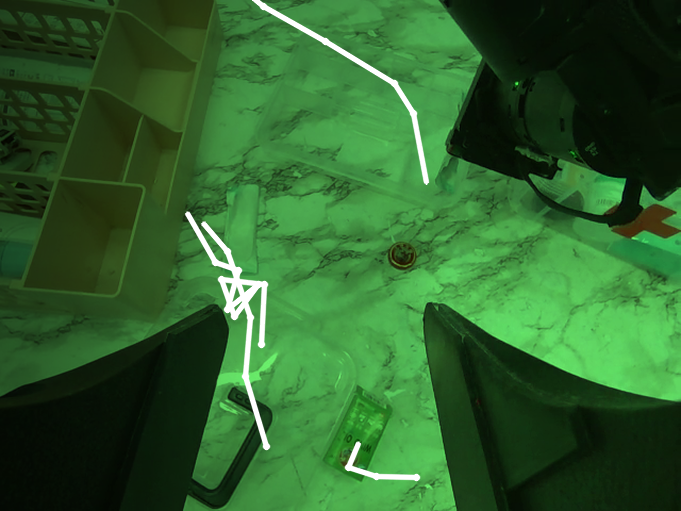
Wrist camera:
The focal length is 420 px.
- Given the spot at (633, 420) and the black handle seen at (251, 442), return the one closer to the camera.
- The spot at (633, 420).
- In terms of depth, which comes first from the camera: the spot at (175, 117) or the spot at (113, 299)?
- The spot at (113, 299).
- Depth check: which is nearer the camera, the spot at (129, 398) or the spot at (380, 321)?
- The spot at (129, 398).
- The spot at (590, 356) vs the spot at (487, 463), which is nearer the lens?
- The spot at (487, 463).
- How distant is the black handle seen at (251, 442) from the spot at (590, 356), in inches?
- Approx. 12.0 inches.
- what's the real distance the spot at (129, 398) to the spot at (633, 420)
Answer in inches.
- Approx. 3.3 inches.
